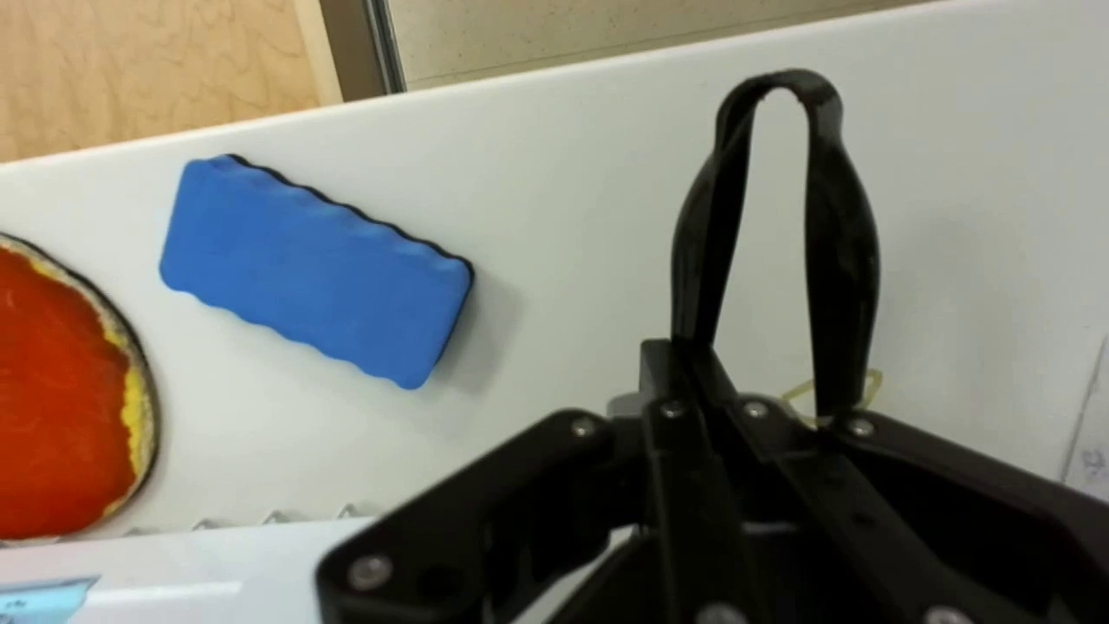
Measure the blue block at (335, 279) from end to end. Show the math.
Actual size ≈ 10.6 cm
Edge pixels: (174, 209), (451, 329)
Size in the image = √((451 - 174)² + (329 - 209)²) = 302 px
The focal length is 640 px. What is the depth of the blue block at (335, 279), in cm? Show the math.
Depth = focal length × actual size / size in the image = 640 × 10.6 / 302 = 22.5 cm
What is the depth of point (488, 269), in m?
0.246
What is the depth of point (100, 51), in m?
0.390
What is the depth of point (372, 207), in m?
0.241
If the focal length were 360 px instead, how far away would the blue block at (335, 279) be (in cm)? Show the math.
Depth = focal length × actual size / size in the image = 360 × 10.6 / 302 = 12.6 cm
